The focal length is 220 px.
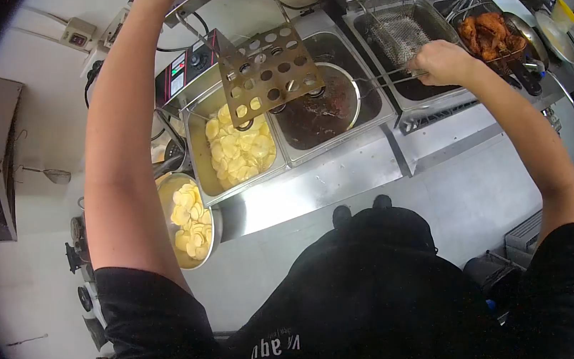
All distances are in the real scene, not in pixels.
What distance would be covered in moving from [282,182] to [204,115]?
0.360 metres

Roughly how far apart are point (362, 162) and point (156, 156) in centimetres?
81.2

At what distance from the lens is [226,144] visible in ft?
2.186

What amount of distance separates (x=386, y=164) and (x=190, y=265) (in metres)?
0.778

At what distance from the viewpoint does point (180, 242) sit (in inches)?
29.55

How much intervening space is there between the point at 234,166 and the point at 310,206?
257 mm

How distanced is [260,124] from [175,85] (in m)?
0.291

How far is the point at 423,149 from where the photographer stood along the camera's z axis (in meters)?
0.562

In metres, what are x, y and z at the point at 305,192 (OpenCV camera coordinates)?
(0.054, 0.038, 0.647)

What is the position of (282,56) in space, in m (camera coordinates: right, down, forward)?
(-0.013, -0.230, 0.366)

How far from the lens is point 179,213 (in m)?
0.778

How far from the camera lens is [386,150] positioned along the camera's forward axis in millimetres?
567

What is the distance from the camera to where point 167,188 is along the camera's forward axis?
2.558ft

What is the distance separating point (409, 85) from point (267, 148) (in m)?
0.468

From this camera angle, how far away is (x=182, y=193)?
0.771 m

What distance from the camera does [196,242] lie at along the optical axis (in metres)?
0.736

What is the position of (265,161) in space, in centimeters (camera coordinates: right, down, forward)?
(-5.9, -5.0, 61.8)

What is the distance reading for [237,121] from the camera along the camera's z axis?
1.243ft
